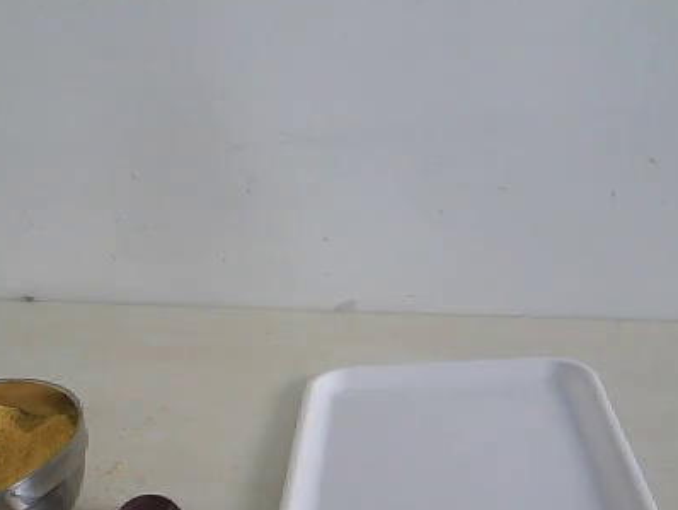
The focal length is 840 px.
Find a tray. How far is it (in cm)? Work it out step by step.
Position in the image: (482, 485)
Endpoints: (283, 499), (653, 499)
Size in the image = 653 - 283 = 370 px
Real size ~ 19.7 cm
Distance from the camera = focal length * real size / size in the image = 840 * 19.7 / 370 = 44.7 cm
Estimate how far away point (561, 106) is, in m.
0.591
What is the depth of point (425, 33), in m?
0.593
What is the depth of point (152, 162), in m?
0.702
